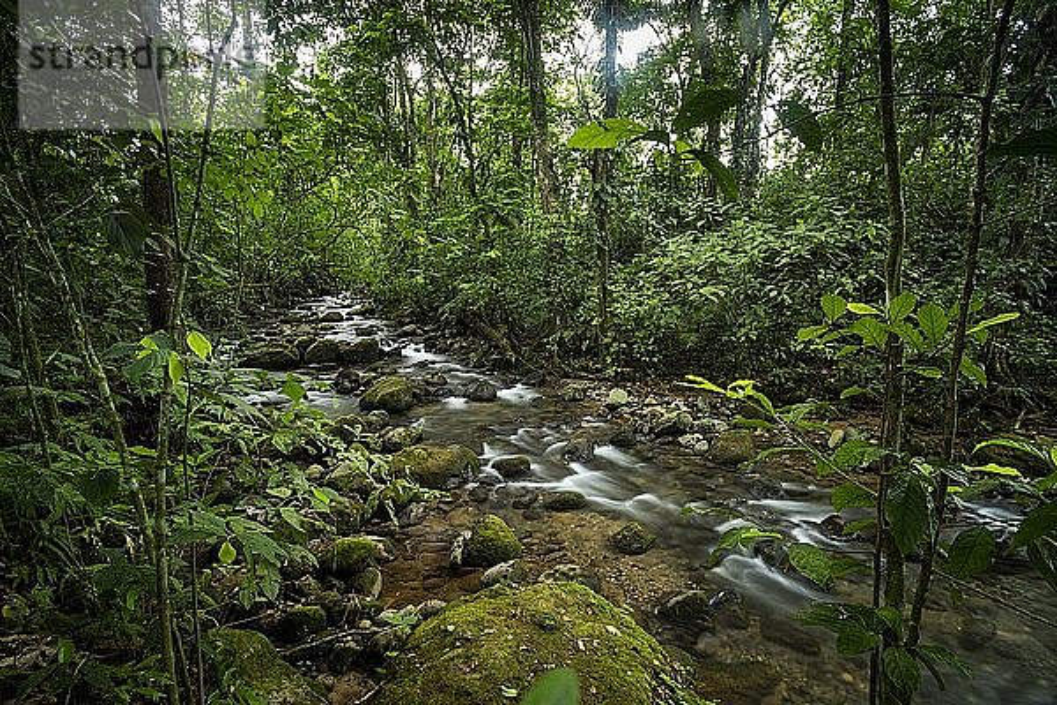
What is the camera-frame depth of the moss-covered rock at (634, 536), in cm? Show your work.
Edges: (608, 539), (655, 538)
Physical size across the view ≈ 33.4 cm
Apparent size = √((655 − 608)² + (539 − 538)²) = 47 px
Focal length ≈ 600 px
Distance from the camera = focal length × physical size ÷ apparent size = 600 × 33.4 ÷ 47 = 426.4 cm
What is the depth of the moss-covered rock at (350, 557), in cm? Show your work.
Edges: (319, 568), (376, 543)
Physical size across the view ≈ 37.4 cm
Apparent size = √((376 − 319)² + (568 − 543)²) = 62 px
Distance from the camera = focal length × physical size ÷ apparent size = 600 × 37.4 ÷ 62 = 361.9 cm
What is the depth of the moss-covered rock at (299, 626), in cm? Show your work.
Edges: (276, 624), (327, 624)
Physical size across the view ≈ 24.1 cm
Apparent size = 327 − 276 = 51 px
Distance from the camera = focal length × physical size ÷ apparent size = 600 × 24.1 ÷ 51 = 283.5 cm
